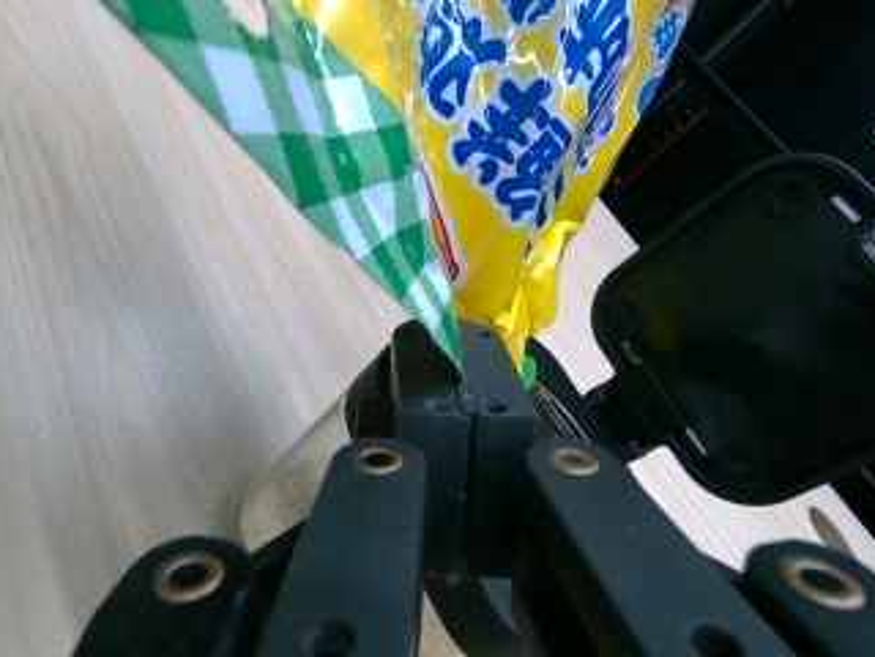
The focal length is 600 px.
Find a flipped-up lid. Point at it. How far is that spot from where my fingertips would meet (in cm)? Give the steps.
Where the fingertips would meet: pixel (437, 363), depth ~ 11.2 cm
Flipped-up lid: pixel (783, 335), depth ~ 14.7 cm
Forward = object depth - fingertip depth = 14.7 - 11.2 = 3.5 cm
Right of the fingertips ~ 8.9 cm
Down from the fingertips ~ -0.5 cm
Straight-line distance = sqrt(forward**2 + right**2 + down**2) = sqrt(3.5**2 + 8.9**2 + (-0.5)**2) = 9.6 cm
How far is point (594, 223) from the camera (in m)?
0.552
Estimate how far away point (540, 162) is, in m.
0.111
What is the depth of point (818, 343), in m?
0.142
